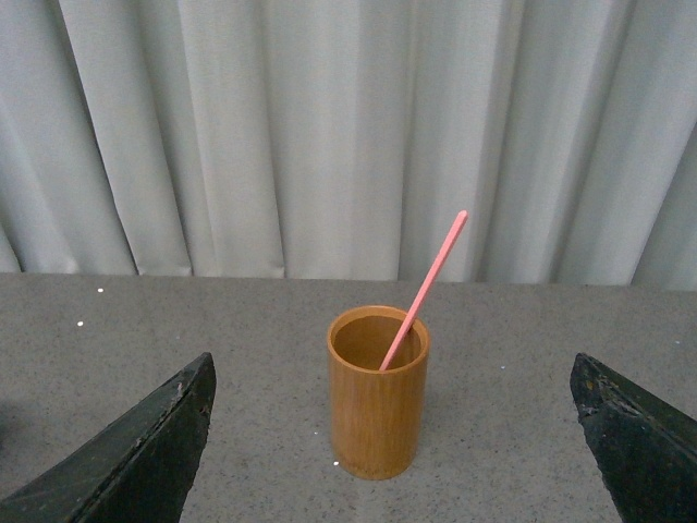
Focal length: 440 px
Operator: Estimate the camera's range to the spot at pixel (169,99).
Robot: About 549 mm
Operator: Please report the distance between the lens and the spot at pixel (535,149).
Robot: About 582 mm
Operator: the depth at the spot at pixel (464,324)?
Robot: About 561 mm
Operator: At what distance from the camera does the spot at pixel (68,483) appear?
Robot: About 62 mm
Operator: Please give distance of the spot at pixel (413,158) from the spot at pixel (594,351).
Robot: About 331 mm
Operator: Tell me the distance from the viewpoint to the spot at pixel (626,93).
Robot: About 542 mm
